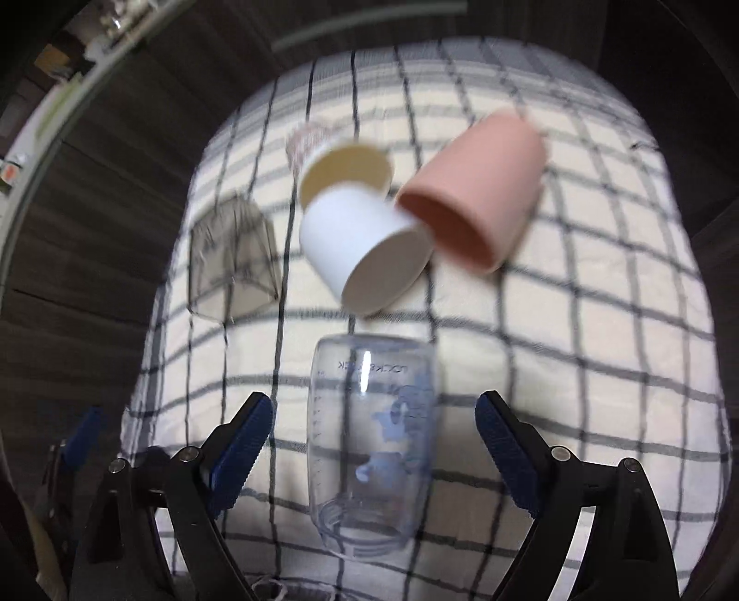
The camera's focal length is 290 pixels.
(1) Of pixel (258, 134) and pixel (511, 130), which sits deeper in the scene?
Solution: pixel (258, 134)
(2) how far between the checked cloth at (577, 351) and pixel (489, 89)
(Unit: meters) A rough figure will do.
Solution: 0.27
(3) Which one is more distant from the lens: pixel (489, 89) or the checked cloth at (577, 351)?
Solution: pixel (489, 89)
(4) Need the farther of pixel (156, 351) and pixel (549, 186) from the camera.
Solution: pixel (156, 351)
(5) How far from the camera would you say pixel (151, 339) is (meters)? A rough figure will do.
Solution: 0.27
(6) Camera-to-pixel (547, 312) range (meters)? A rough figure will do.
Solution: 0.17
